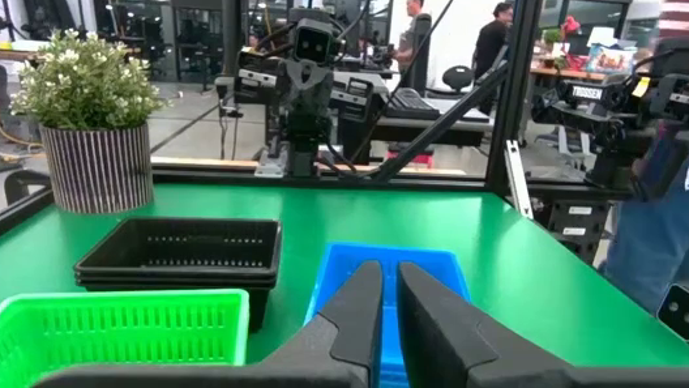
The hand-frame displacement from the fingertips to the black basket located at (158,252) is 205 millimetres left, 130 millimetres down and 290 millimetres forward.
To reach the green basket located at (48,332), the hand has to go left.
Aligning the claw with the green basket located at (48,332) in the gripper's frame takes 213 millimetres left and 118 millimetres down.
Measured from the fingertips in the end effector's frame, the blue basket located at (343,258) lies 16 millimetres left, 115 millimetres down and 249 millimetres forward.
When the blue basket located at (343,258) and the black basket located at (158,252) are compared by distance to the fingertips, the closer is the blue basket.
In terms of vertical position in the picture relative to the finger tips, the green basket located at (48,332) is further down.
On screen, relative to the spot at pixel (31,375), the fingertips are higher.
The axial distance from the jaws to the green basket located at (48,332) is 140 millimetres.
